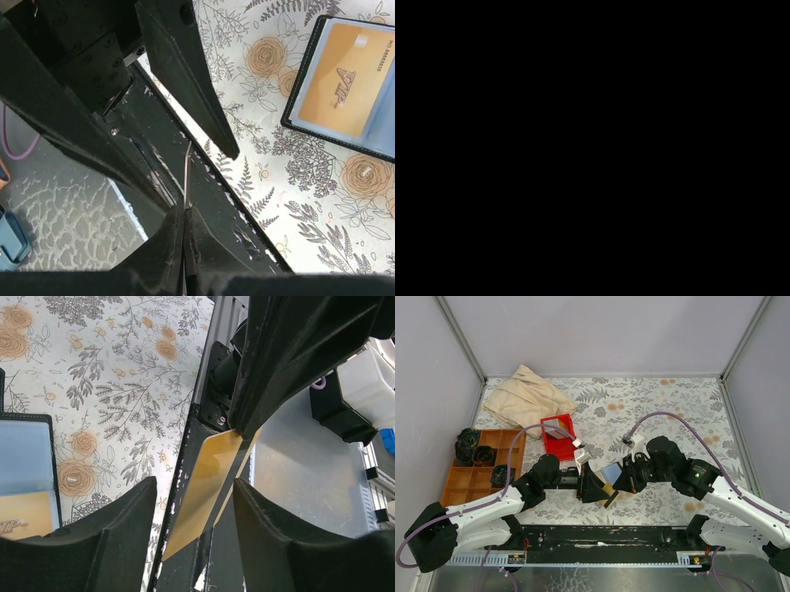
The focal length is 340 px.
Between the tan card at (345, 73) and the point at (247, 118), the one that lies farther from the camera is the point at (247, 118).
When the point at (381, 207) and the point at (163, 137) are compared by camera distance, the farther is the point at (163, 137).
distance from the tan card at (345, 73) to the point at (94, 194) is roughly 0.34 m
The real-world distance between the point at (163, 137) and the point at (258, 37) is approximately 0.15 m.
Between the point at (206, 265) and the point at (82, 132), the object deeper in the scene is the point at (82, 132).
